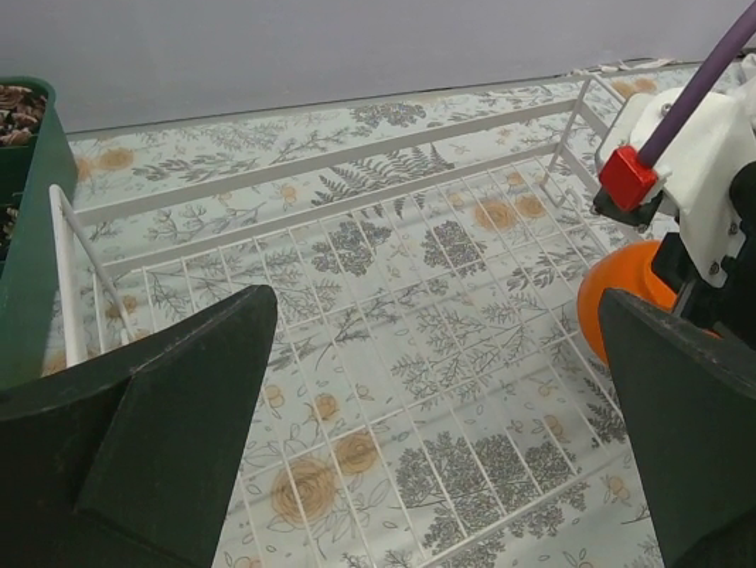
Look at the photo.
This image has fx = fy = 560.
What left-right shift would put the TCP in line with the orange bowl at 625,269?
right: 13.0 centimeters
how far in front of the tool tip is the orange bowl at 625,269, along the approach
15.0 centimeters
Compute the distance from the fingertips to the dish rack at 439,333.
29.8 centimeters
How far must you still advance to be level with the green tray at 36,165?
19.8 centimeters
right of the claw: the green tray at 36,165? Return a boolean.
false
